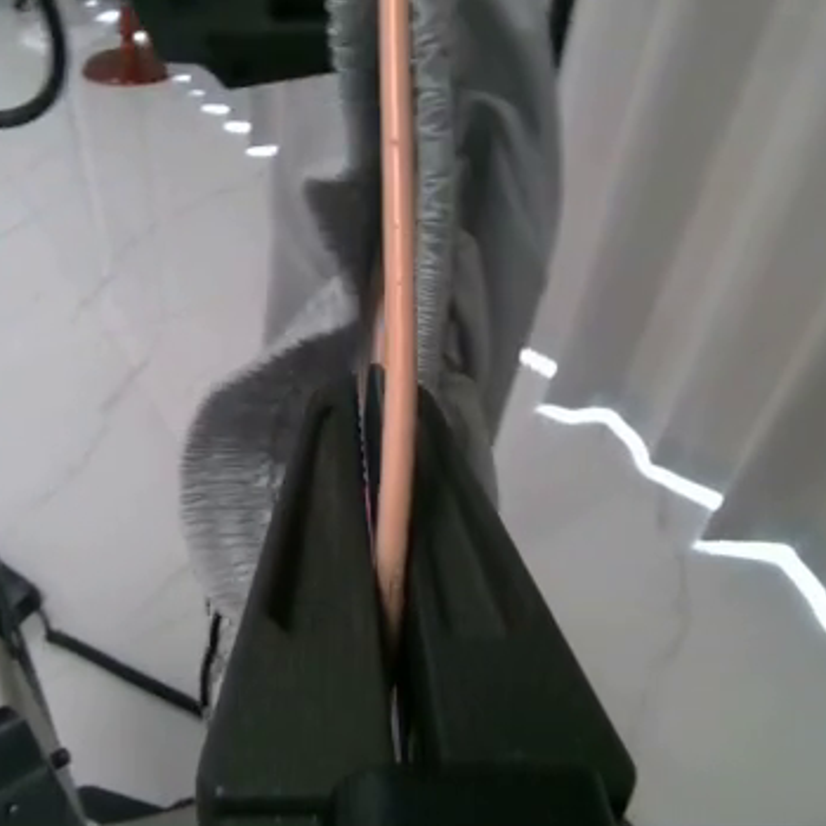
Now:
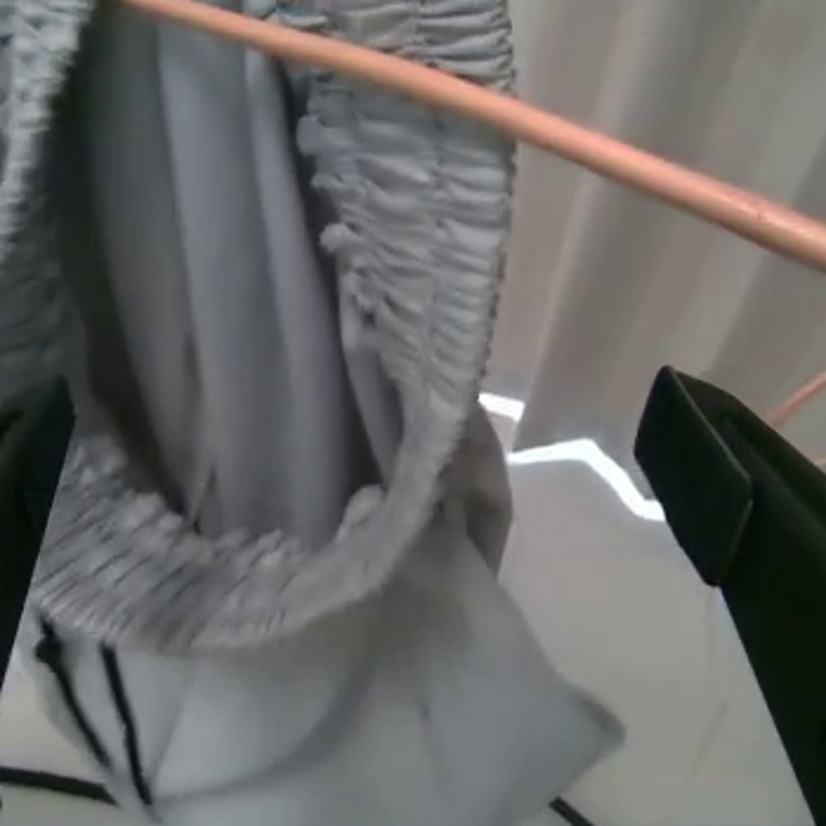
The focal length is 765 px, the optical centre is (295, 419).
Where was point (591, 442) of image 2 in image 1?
[786, 551]
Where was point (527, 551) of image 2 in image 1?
[691, 640]
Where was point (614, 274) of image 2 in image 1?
out of view
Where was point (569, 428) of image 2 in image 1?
[765, 531]
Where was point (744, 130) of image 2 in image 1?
out of view
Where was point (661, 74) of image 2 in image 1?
out of view
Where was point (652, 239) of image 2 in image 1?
out of view
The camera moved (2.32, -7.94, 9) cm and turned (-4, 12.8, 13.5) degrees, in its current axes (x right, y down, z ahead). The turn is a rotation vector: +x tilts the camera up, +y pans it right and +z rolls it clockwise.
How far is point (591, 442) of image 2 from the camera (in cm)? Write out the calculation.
Same point in image 1: (786, 551)
Lens distortion: too large to triangulate
Depth by eye ~ 139.6 cm
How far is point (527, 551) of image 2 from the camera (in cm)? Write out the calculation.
Same point in image 1: (691, 640)
Lens distortion: small
Without the rotation = (691, 640) rotated by (4, -12.8, -13.5) degrees = (521, 498)
Shift in y = 498 - 551 = -53 px
Pixels from centre = 498 - 419 = 79 px
Depth = (focal length * move down - pixels from centre * move ahead) / shift = (765 * (-7.94) - 79 * 9) / (-53) = (-6074.1 - 711) / (-53) = -6785.1 / (-53) = 128.0 cm
